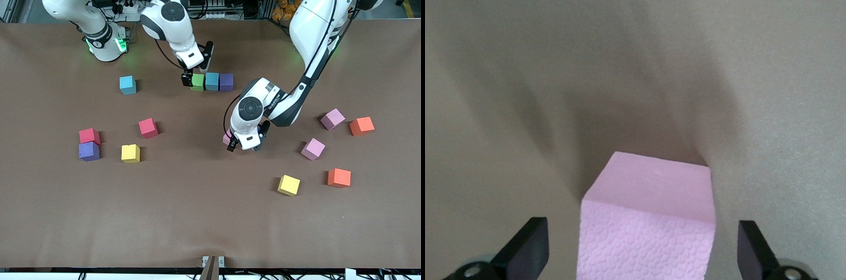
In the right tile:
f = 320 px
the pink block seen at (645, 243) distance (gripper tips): 0.023 m
